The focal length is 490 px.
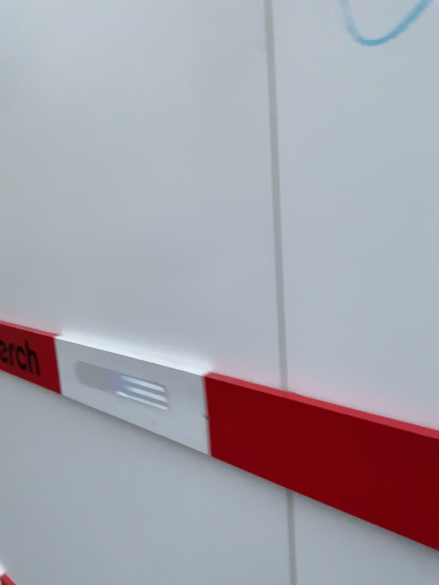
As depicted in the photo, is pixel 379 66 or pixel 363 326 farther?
pixel 363 326

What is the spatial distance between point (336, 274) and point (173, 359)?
379 millimetres

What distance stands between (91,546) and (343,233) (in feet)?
3.60

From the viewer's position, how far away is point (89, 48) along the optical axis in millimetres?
933

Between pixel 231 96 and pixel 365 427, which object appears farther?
pixel 231 96

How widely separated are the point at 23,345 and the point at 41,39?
2.48 feet

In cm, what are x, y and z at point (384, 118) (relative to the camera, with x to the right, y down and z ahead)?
(19, -19, 56)

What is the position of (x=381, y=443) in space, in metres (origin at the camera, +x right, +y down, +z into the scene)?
(0.20, 0.20, 0.61)

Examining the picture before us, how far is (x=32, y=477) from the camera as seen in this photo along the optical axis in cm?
149

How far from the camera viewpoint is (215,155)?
750 millimetres

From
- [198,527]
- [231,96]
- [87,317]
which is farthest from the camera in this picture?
[87,317]

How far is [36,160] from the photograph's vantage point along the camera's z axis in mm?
1133

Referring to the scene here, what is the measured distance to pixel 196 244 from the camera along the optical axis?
0.81 m

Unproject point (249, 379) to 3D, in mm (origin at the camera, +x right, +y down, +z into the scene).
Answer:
(48, 147, 771)

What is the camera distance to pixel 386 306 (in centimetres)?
60

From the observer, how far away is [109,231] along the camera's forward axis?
967 mm

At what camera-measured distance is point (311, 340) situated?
69cm

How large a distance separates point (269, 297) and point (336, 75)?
1.01ft

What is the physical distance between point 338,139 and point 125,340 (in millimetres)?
596

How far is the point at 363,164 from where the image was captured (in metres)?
0.59

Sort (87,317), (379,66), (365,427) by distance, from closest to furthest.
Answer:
(379,66) → (365,427) → (87,317)

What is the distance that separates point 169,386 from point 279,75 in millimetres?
543

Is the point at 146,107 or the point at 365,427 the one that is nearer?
the point at 365,427
